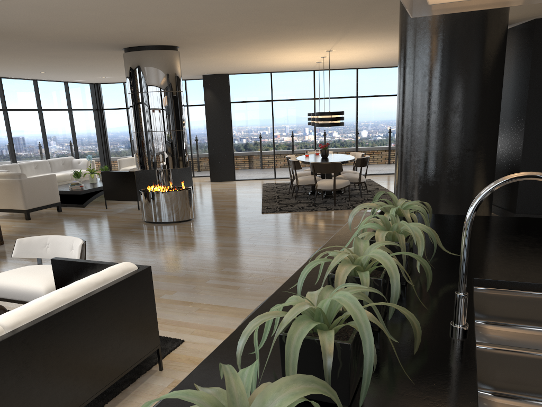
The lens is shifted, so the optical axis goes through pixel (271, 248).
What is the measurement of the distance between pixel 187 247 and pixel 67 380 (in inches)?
155

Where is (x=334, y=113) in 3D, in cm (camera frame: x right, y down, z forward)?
(116, -245, 847)

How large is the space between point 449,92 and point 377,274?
2.51m

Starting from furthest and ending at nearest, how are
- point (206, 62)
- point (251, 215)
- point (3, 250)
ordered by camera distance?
point (206, 62)
point (251, 215)
point (3, 250)

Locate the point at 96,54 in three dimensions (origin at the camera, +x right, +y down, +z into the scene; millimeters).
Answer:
(-2860, -3177, 7661)

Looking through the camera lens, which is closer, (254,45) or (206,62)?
(254,45)

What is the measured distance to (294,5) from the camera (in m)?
4.86

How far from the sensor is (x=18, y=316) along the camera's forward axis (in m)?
2.19

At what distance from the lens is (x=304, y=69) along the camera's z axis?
11604 millimetres

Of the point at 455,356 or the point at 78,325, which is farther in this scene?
the point at 78,325

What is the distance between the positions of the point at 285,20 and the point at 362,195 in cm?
455

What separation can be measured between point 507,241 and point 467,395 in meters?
1.30

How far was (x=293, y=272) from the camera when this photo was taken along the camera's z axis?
5069mm

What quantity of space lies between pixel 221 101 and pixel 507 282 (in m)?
11.4

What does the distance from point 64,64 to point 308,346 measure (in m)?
9.49

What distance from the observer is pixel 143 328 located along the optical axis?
297 cm

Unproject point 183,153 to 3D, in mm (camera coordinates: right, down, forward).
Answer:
(-1417, -1533, 7557)

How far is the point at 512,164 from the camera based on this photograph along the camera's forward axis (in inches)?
271

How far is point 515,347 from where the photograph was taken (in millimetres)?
1205

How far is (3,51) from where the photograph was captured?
6953 millimetres

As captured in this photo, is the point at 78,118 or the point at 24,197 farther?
the point at 78,118

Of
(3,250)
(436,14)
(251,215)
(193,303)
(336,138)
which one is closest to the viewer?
(436,14)

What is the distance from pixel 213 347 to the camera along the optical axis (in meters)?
3.48
